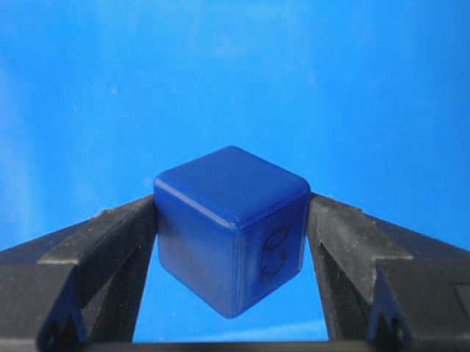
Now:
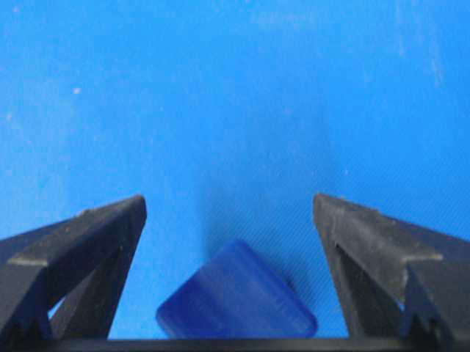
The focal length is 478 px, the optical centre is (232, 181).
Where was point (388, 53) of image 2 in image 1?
[289, 71]
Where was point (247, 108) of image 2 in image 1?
[212, 102]
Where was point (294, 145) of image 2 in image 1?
[239, 122]
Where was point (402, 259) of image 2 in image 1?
on the gripper
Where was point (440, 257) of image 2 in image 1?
on the gripper
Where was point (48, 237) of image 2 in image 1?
on the gripper
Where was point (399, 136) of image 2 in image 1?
[296, 116]
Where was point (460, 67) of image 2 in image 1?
[327, 78]
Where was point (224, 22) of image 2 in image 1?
[196, 53]
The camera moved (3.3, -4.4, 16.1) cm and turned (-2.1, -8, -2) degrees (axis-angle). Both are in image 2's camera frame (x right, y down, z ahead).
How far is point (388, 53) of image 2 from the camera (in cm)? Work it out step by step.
Match in image 1: (289, 71)
Lens distortion: small
Without the rotation = (289, 71) rotated by (2.1, 8, 2) degrees = (363, 52)
Shift in x = 363 - 388 = -25 px
Pixels from centre = 363 - 232 = 131 px
Depth = (focal length * move right - pixels from centre * move ahead) / shift = (478 * 3.3 - 131 * 16.1) / (-25) = (1577.4 - 2109.1) / (-25) = -531.7 / (-25) = 21.3 cm
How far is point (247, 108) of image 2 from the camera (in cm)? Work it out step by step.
Match in image 1: (212, 102)
Lens distortion: small
Without the rotation = (212, 102) rotated by (2.1, 8, 2) degrees = (282, 84)
Shift in x = 282 - 247 = 35 px
Pixels from centre = 282 - 232 = 50 px
Depth = (focal length * move right - pixels from centre * move ahead) / shift = (478 * 3.3 - 50 * 16.1) / 35 = (1577.4 - 805) / 35 = 772.4 / 35 = 22.1 cm
